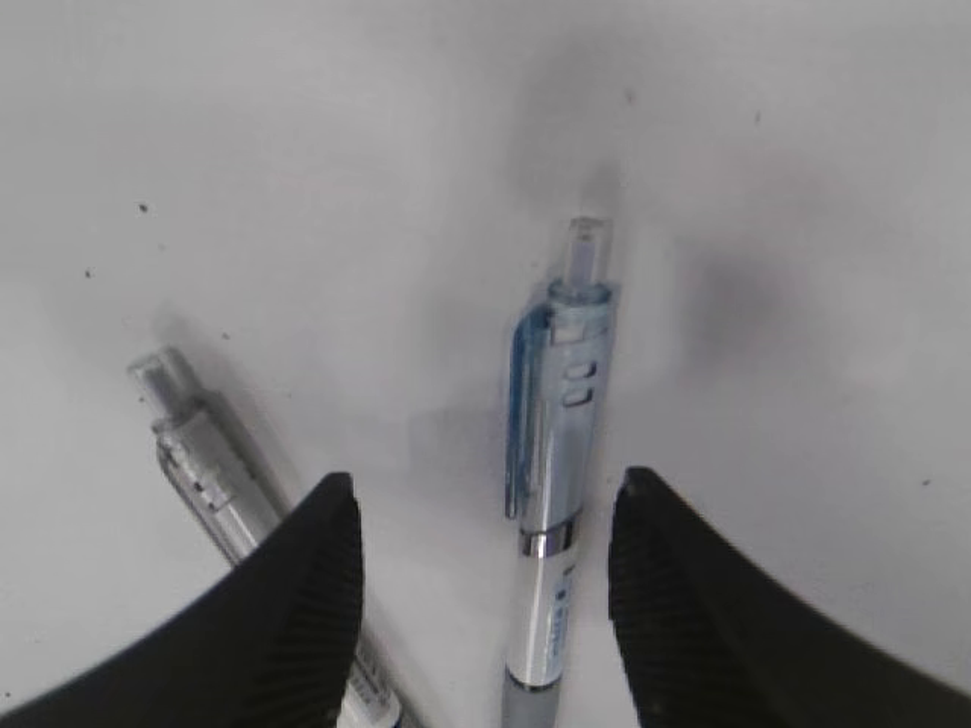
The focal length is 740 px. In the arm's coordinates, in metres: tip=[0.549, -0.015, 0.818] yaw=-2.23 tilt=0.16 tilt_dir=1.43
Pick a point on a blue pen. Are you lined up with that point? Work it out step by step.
Blue pen: pixel (548, 501)
Where the gripper would land: (495, 419)
Offset right in the picture ~ 0.011 m
Offset up in the picture ~ -0.012 m
Picture right, in the arm's axes = (cos(yaw), sin(yaw)) = (cos(-2.23), sin(-2.23)) = (-0.612, -0.790)
Picture up, in the arm's axes = (-sin(yaw), cos(yaw)) = (0.790, -0.612)
Move = offset right * picture right + offset up * picture up = 0.011 * (-0.612, -0.790) + (-0.012) * (0.790, -0.612) = (-0.016, -0.001) m
New position = tip + move = (0.549, -0.015) + (-0.016, -0.001) = (0.533, -0.016) m
Length of the move = sqrt((-0.016)**2 + (-0.001)**2) = 0.016 m
Lined up (within 0.02 m)? 0.016 < 0.02, so yes
